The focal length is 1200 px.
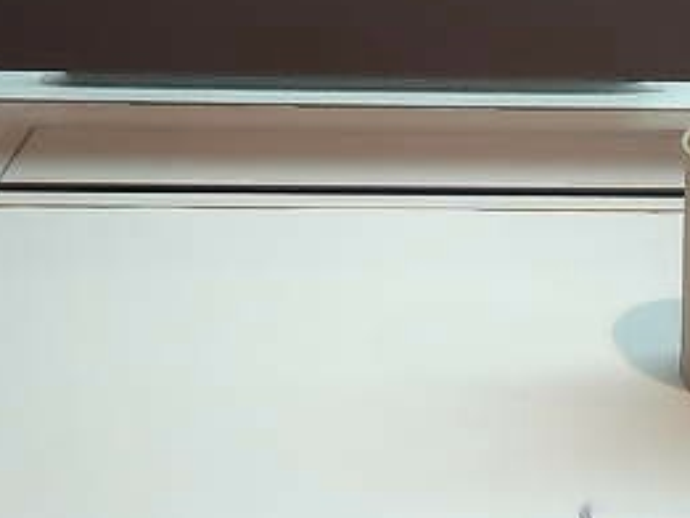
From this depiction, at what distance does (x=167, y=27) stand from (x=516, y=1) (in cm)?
20.1

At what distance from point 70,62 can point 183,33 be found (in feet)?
0.225

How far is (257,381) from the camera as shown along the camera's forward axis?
44.8cm

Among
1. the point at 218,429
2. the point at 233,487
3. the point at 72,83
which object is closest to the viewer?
the point at 233,487

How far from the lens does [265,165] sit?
2.112 feet

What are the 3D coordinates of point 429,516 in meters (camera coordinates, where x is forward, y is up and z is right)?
(0.373, -0.081, 0.026)

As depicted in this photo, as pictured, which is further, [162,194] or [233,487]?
[162,194]

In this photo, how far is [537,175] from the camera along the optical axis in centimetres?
63.4

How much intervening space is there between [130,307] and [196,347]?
1.78 inches

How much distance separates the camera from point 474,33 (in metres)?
0.698

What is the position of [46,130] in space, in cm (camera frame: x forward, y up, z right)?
(68.9, 7.2, -16.7)

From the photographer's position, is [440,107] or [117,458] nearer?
[117,458]

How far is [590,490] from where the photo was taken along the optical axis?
1.259 ft

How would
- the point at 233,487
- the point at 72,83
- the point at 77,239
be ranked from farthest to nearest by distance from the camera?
the point at 72,83 → the point at 77,239 → the point at 233,487

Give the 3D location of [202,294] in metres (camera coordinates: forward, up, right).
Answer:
(0.511, -0.015, -0.060)

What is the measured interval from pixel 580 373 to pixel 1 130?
0.386 m

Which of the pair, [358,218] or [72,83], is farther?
[72,83]

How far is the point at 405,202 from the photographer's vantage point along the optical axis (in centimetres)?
60.1

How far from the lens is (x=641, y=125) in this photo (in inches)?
27.76

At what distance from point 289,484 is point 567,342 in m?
0.140

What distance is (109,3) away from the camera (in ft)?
2.267

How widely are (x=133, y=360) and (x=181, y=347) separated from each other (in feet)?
0.065

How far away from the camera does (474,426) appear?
0.418 metres
